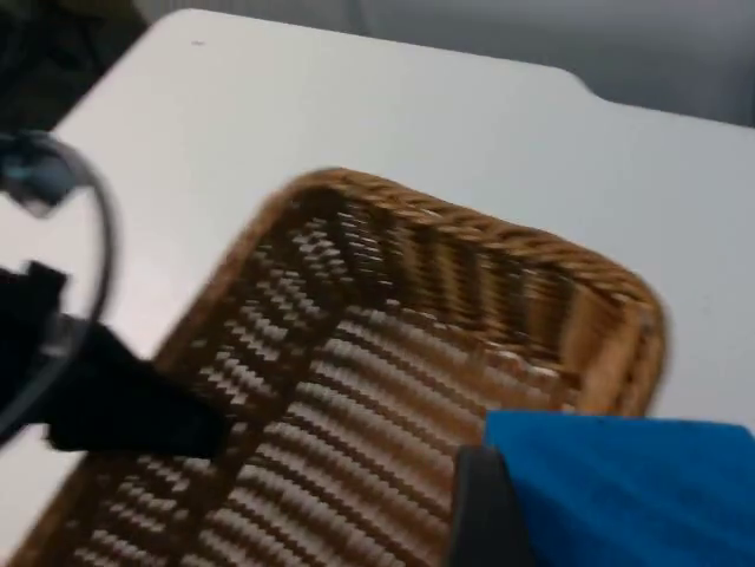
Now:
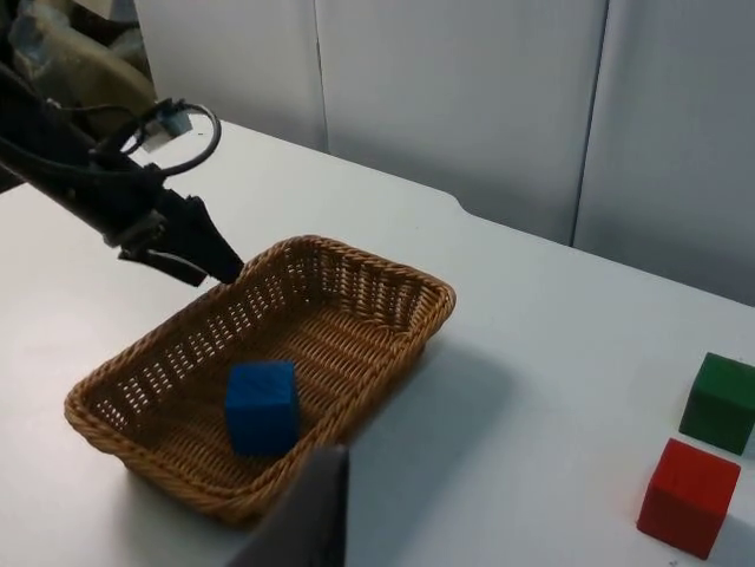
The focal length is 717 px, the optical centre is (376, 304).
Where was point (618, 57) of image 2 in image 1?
out of view
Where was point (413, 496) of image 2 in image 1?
out of view
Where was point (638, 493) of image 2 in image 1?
out of view
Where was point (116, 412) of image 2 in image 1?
out of view
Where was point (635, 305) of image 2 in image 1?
out of view
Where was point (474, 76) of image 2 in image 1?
out of view
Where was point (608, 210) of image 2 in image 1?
out of view
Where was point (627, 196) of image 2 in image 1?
out of view
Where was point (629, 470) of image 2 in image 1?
out of view
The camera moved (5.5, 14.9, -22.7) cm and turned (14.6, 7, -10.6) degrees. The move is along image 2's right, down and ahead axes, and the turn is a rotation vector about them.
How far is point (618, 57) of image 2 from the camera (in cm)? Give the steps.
In image 1: out of view, so can't triangulate
Estimated depth: about 73.5 cm
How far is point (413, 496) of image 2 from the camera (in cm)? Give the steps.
In image 1: out of view, so can't triangulate
Estimated depth: about 53.9 cm
